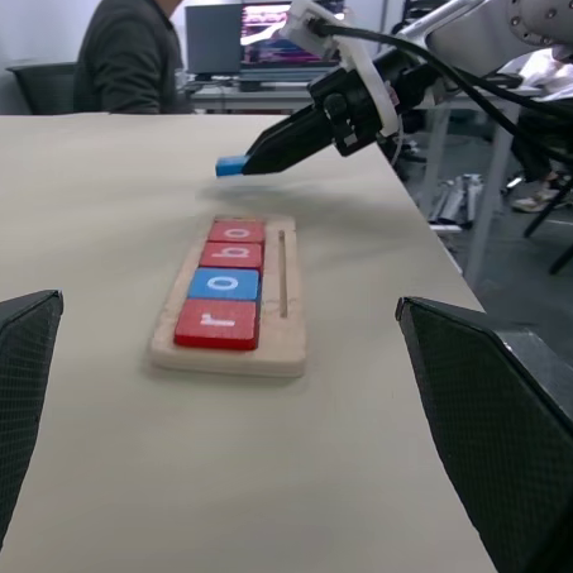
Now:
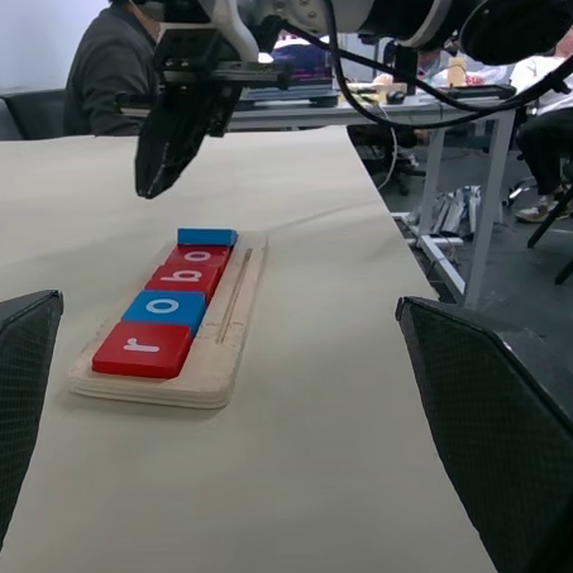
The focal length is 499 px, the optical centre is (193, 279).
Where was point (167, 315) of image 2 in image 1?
[229, 292]
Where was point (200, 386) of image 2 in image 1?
[278, 357]
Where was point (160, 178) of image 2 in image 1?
moved
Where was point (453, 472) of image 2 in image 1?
on the gripper
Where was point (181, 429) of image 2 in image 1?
[262, 398]
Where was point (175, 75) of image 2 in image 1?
moved
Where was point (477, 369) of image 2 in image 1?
on the gripper
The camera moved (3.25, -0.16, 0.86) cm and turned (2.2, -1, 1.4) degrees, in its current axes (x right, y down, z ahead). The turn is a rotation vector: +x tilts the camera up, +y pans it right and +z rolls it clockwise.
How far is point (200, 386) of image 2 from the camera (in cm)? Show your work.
In image 1: (278, 357)
Lens distortion: small
Corrected for the turn = (278, 357) rotated by (-2.2, 1, -1.4) degrees = (290, 375)
Shift in x = 290 - 200 = 90 px
Pixels from centre = 290 - 193 = 97 px
Depth = (focal length * move right - pixels from centre * move ahead) / shift = (499 * 3.25 - 97 * 0.86) / 90 = (1621.75 - 83.42) / 90 = 1538.33 / 90 = 17.1 cm
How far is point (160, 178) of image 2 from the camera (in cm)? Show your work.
In image 1: it moved, so can't triangulate
Depth ≈ 29.8 cm
